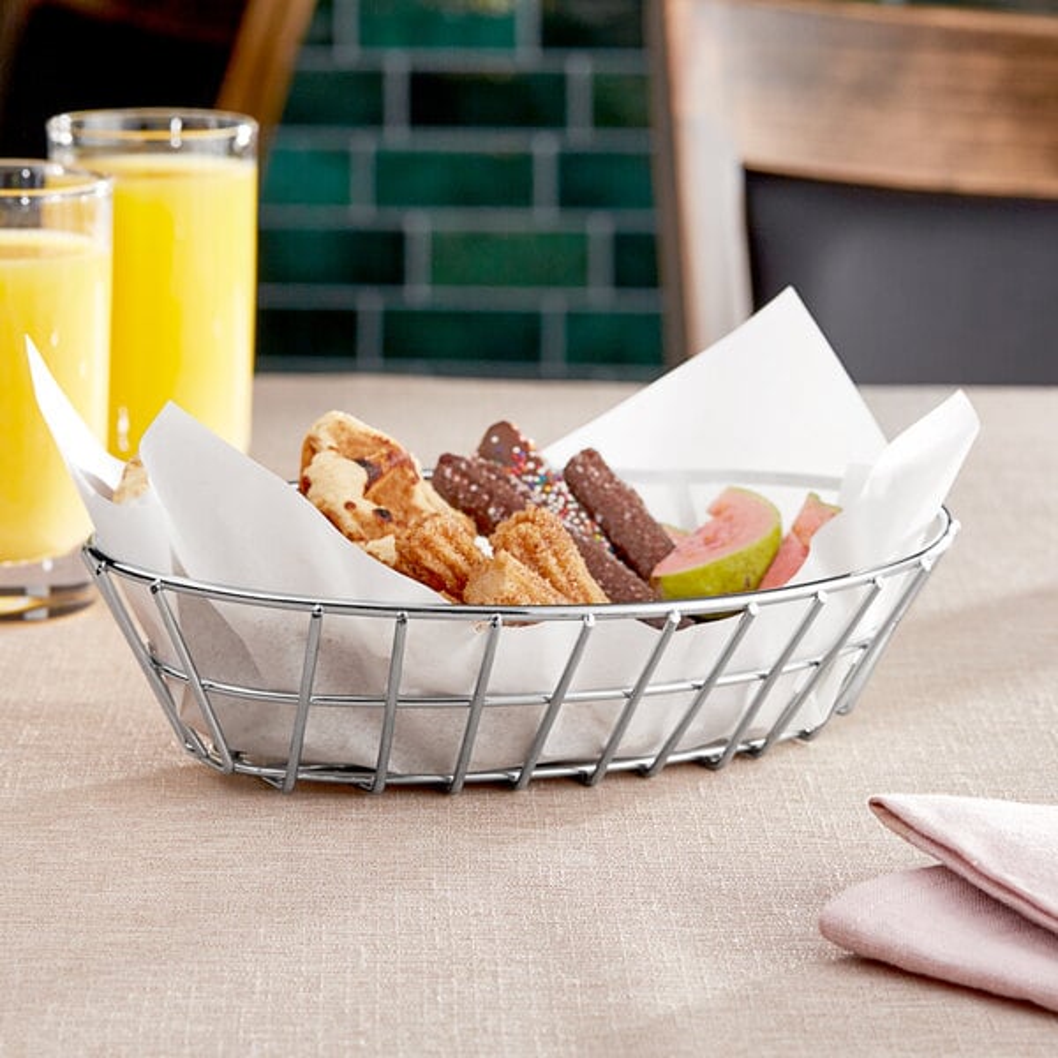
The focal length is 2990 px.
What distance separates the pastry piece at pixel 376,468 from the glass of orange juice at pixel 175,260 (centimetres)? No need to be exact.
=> about 25 centimeters
